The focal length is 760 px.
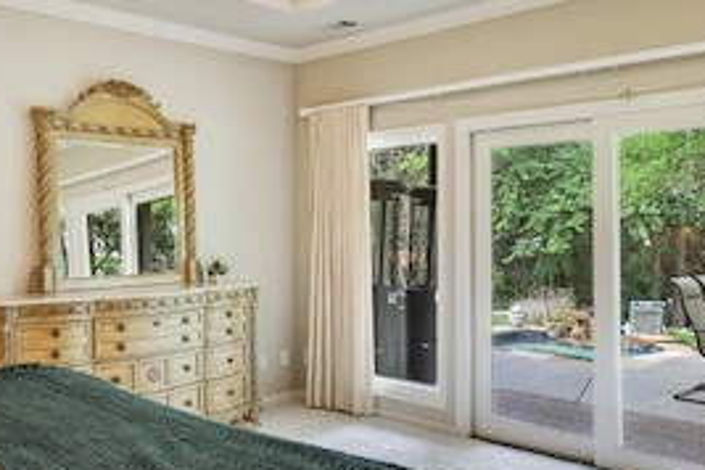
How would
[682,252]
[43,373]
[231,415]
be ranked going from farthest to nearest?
[231,415], [682,252], [43,373]

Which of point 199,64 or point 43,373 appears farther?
point 199,64

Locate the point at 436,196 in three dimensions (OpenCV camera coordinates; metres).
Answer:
(0.56, -0.26, 5.24)

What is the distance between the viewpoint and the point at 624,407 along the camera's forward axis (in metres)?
4.38

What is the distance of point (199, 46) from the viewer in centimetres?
530

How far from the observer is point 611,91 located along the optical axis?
171 inches

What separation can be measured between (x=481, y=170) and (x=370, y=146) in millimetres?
925

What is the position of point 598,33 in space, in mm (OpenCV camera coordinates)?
(1336, -1114, 4273)

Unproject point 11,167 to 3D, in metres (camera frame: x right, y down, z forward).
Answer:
(-2.03, -0.40, 4.36)

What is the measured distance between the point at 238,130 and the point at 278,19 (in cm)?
94

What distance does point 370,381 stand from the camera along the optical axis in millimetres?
5498

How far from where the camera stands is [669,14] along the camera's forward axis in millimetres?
4009

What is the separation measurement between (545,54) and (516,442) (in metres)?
2.38

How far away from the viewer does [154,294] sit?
15.0 ft

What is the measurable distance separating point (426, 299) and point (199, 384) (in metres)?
1.67

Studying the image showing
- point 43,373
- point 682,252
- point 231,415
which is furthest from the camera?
point 231,415

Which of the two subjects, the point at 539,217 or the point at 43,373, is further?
the point at 539,217

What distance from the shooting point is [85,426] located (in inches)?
82.8

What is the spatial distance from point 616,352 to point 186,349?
255 centimetres

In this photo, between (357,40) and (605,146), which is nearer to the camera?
(605,146)

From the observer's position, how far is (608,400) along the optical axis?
4.41 m

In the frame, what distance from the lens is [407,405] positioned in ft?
17.7

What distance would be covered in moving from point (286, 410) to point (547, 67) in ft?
9.79
